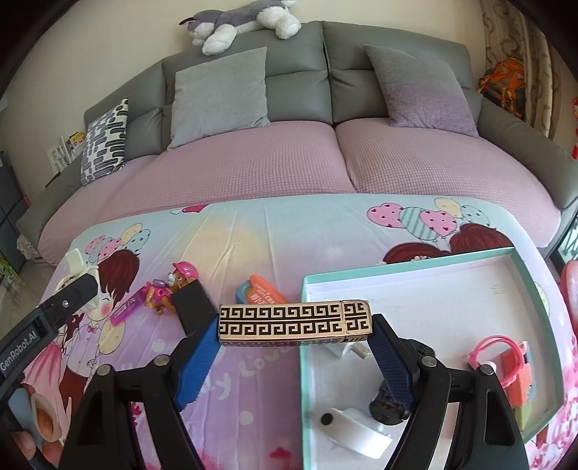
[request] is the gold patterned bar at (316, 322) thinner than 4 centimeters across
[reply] Yes
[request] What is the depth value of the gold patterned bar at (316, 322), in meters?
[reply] About 0.107 meters
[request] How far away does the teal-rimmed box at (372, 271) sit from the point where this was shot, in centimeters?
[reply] About 21.3 centimeters
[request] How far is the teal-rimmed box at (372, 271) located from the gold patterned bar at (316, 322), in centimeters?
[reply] About 12.7 centimeters
